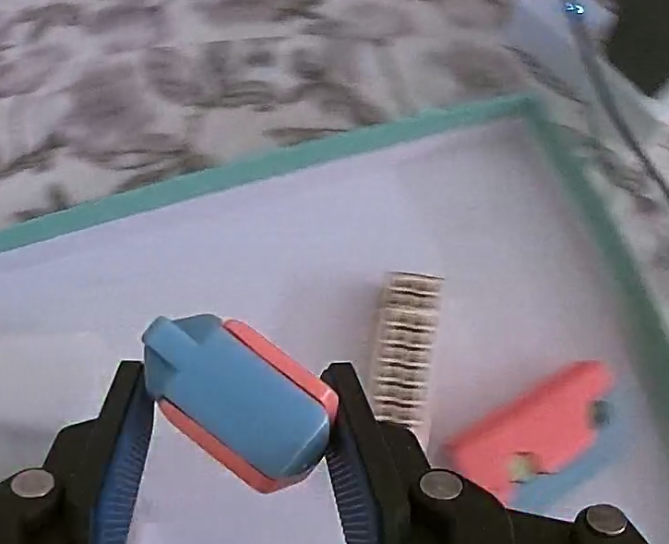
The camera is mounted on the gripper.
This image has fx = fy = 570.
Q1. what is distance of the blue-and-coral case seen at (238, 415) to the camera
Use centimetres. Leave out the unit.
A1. 9.0

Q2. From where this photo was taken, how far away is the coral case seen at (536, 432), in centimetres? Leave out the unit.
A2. 18.8

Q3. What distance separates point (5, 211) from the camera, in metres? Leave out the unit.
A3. 0.253

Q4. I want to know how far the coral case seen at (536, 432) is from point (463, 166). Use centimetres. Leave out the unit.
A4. 12.9

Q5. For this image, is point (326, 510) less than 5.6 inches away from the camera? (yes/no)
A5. No.

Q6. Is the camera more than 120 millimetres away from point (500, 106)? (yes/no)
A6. Yes.

